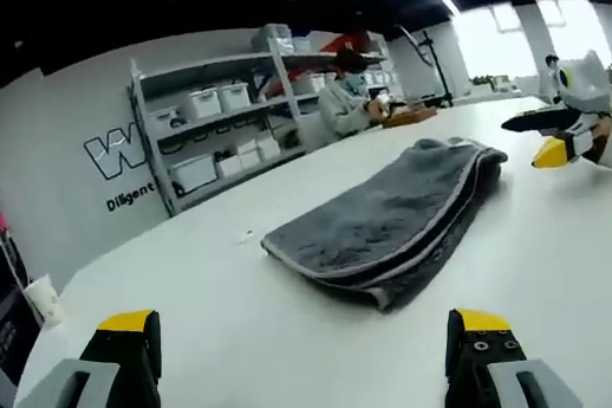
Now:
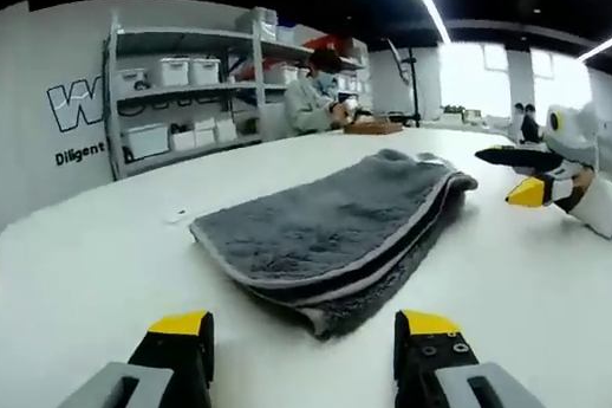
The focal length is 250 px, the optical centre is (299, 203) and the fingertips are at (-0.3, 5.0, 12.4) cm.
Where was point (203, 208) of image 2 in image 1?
[268, 225]
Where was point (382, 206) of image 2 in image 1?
[421, 194]
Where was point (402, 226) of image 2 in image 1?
[440, 208]
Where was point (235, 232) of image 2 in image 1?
[301, 239]
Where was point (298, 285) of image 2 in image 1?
[360, 271]
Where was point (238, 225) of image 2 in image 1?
[301, 233]
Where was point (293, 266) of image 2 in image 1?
[355, 257]
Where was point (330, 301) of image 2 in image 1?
[388, 280]
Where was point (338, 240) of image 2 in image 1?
[389, 230]
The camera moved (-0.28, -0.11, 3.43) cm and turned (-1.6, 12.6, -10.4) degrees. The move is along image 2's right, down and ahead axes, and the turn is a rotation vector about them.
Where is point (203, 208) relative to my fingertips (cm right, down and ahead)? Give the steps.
Same point in image 1: (268, 225)
Lens distortion: small
With the camera's turn undone = (268, 225) rotated by (1.6, -12.6, 10.4) degrees = (207, 208)
Shift in x = 207 − 203 = 4 px, too small to triangulate
Depth ≈ 35.1 cm
Right of the camera ≈ -14.2 cm
Down from the camera ≈ 0.7 cm
From the fingertips = (right, down, depth) − fingertips = (-14.2, 0.7, 35.1) − (-0.3, 5.0, 12.4) = (-13.9, -4.3, 22.7) cm
Between the fingers? no
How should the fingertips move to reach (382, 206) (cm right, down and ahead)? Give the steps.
Same point in image 1: (421, 194)
Lens distortion: too large to triangulate
Depth ≈ 21.7 cm
Right of the camera ≈ 7.4 cm
Down from the camera ≈ 0.2 cm
From the fingertips = (right, down, depth) − fingertips = (7.4, 0.2, 21.7) − (-0.3, 5.0, 12.4) = (7.7, -4.8, 9.3) cm
Between the fingers? no
